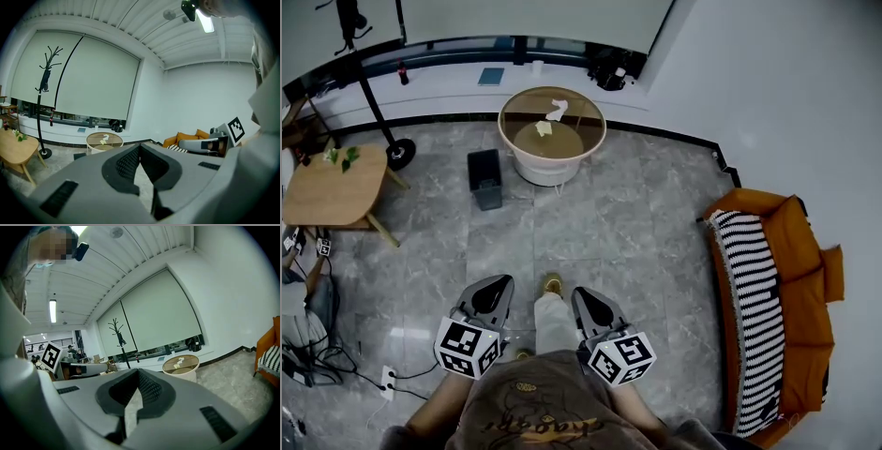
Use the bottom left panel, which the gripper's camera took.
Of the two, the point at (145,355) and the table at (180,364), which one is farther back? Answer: point at (145,355)
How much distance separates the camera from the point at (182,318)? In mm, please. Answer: 1302
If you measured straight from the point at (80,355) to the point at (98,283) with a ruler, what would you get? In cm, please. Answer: 481.0
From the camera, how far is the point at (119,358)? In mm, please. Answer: 2933
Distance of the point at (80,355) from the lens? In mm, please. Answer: 3783
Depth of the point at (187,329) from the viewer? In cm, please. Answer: 127.5
